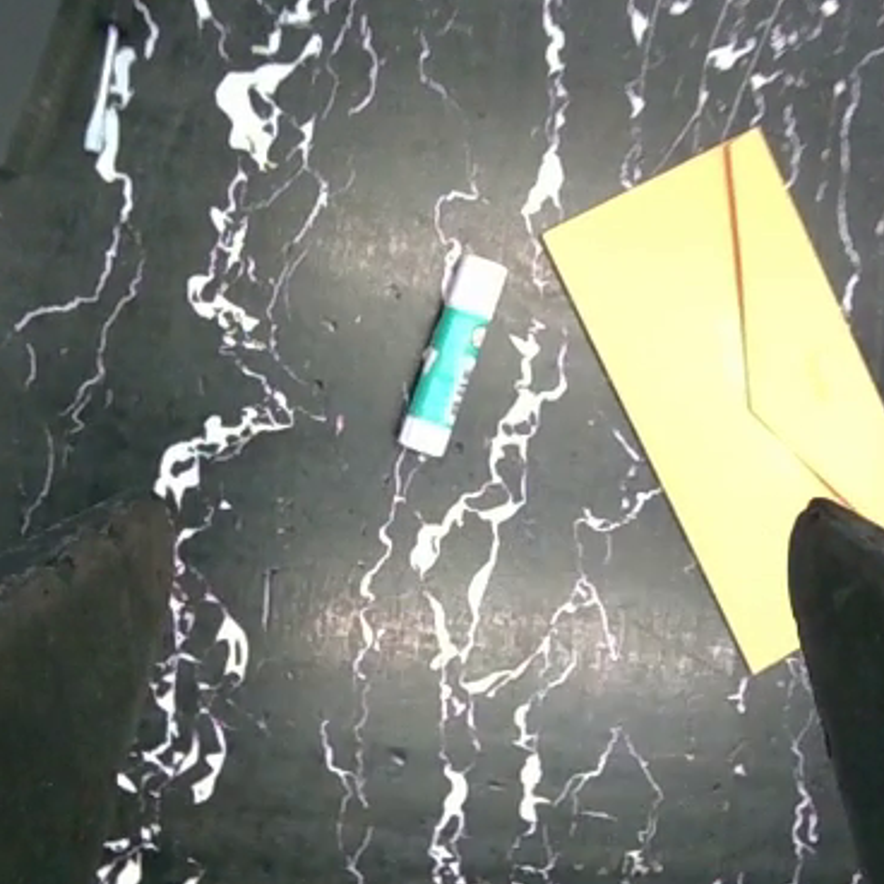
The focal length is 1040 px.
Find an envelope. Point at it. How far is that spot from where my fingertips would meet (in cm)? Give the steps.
Where the fingertips would meet: pixel (475, 515), depth ≈ 14.9 cm
Envelope: pixel (693, 272), depth ≈ 45.4 cm
Forward = object depth − fingertip depth = 45.4 − 14.9 = 30.5 cm
Right of the fingertips ≈ 9.0 cm
Down from the fingertips ≈ -7.0 cm
Total distance = √(forward² + right² + down²) = √(30.5² + 9.0² + (-7.0)²) = 32.6 cm
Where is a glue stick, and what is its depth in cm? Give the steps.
Pixel: (479, 275)
Opposite edges: (418, 449), (485, 261)
Size in pixels = √((485 − 418)² + (449 − 261)²) = 200 px
True size ≈ 8.1 cm
Depth = focal length × true size ÷ size in pixels = 1040 × 8.1 ÷ 200 = 42.1 cm
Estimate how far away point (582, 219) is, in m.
0.445
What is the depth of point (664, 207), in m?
0.451
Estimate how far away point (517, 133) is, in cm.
44.0
